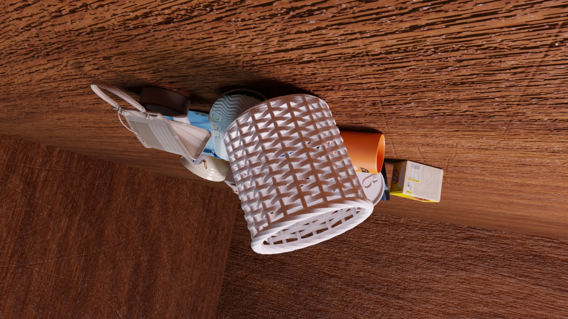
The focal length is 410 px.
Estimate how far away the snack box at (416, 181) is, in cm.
99.5
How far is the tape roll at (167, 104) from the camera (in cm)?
79.1
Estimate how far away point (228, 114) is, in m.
0.72
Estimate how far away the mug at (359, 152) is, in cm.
80.6
